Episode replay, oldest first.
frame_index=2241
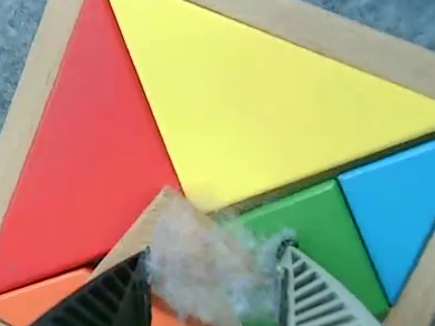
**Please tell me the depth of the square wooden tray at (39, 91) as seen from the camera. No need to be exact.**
13 cm

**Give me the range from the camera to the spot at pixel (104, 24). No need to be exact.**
13 cm

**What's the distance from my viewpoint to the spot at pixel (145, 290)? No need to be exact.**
12 cm

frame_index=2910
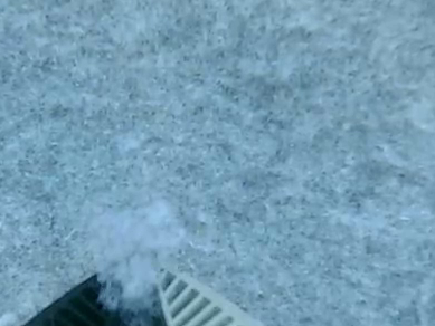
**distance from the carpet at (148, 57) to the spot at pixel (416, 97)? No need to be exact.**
7 cm

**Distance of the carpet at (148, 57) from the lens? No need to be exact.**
12 cm

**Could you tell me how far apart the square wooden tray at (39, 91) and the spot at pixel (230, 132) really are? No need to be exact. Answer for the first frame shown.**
5 cm

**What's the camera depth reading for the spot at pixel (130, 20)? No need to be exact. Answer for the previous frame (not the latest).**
13 cm

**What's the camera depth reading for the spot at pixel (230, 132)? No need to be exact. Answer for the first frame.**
13 cm

